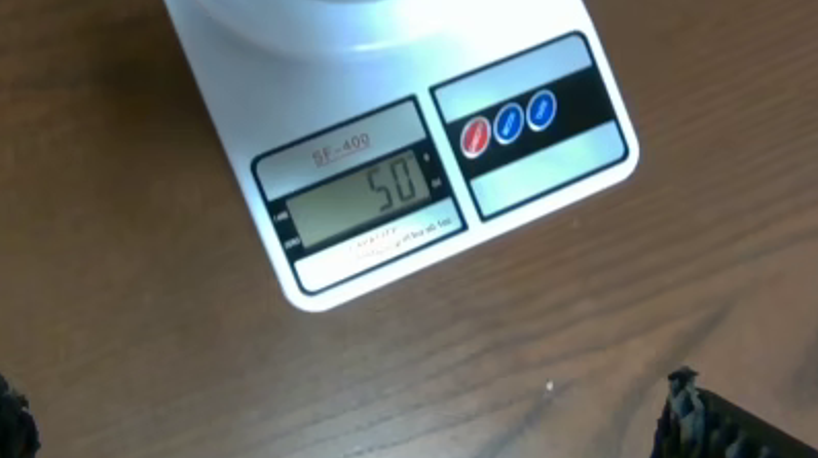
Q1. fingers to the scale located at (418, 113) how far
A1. 17.2 centimetres

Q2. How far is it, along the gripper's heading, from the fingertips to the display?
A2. 15.4 centimetres

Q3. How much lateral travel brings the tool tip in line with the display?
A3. right by 1.1 centimetres

